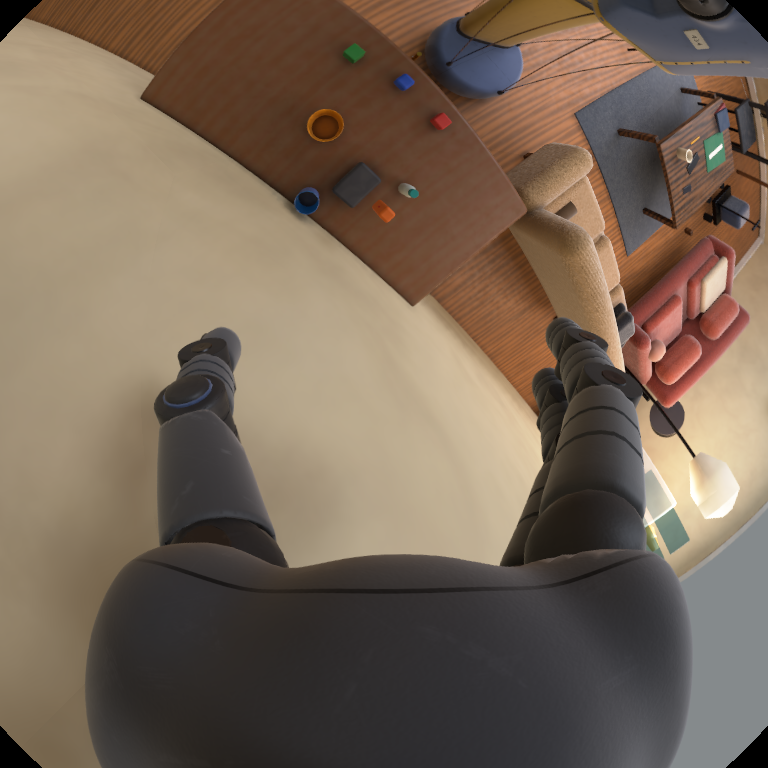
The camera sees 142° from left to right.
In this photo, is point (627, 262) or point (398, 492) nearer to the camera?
point (398, 492)

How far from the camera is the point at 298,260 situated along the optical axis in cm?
55.7

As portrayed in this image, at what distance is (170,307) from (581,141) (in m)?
2.567

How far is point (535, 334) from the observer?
2.577m

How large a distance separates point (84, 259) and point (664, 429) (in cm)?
374.6

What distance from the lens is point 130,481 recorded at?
0.430ft

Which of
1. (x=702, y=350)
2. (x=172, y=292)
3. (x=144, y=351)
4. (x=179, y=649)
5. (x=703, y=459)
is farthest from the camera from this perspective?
(x=702, y=350)

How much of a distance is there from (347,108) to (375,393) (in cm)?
85.0

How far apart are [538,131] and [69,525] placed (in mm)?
2435

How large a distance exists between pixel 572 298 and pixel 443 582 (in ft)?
5.372

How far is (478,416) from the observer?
887 mm

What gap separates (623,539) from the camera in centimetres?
3.5

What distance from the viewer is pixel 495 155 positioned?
4.877ft

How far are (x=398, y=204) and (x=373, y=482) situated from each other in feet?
2.964

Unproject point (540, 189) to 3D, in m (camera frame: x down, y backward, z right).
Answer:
(-0.889, -1.096, 0.715)

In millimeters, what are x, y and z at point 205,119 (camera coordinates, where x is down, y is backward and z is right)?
(-784, -569, -529)

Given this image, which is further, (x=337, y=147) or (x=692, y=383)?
(x=692, y=383)

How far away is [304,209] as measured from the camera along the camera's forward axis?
2.634ft

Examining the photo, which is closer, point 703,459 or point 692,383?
point 703,459

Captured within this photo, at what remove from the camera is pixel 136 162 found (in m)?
0.293

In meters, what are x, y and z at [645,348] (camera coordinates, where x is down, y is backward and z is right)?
(-0.307, -1.996, 2.260)

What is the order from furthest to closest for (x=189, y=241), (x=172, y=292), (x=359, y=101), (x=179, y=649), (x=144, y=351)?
(x=359, y=101) > (x=189, y=241) > (x=172, y=292) > (x=144, y=351) > (x=179, y=649)

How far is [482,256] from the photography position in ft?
6.518
